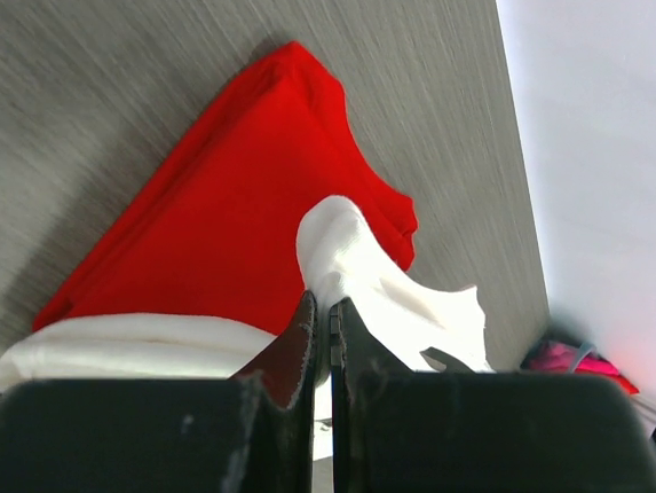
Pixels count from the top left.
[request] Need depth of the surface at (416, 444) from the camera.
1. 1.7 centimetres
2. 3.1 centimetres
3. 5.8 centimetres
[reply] 2.
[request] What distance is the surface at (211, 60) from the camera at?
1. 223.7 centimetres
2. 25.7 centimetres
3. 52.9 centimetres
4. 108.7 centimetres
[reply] 2.
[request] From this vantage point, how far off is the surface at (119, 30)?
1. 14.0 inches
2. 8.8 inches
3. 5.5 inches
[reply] 2.
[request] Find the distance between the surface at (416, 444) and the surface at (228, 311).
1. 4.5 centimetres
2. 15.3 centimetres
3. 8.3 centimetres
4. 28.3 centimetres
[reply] 4.
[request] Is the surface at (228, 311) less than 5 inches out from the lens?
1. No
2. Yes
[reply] 1.
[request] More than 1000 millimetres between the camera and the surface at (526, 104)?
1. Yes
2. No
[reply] 2.
